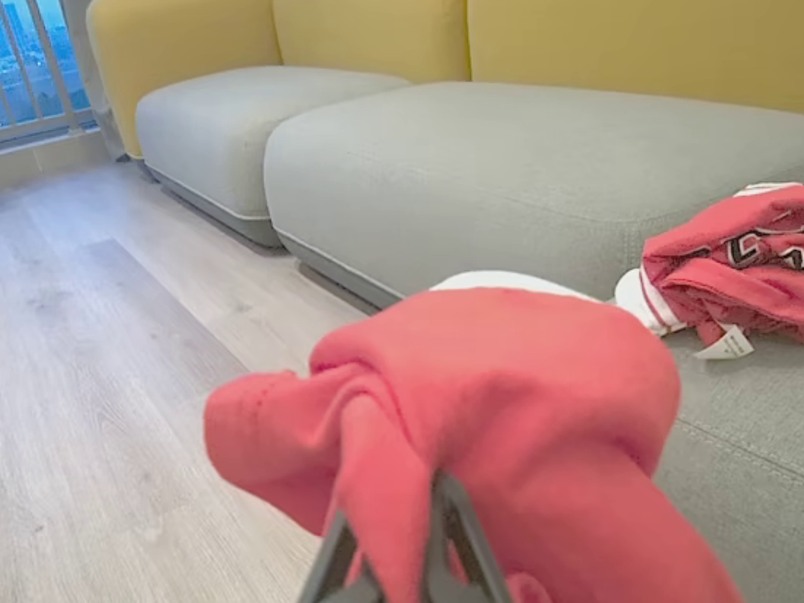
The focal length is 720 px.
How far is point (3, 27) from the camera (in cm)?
312.9
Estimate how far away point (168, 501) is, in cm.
104.1
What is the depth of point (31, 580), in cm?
93.5
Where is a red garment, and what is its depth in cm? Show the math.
Position in the image: (737, 272)
Edge pixels: (770, 189), (782, 331)
Size in pixels = √((782 - 770)² + (331 - 189)²) = 143 px
Actual size ≈ 9.4 cm
Depth = focal length · actual size / size in pixels = 720 · 9.4 / 143 = 47.3 cm
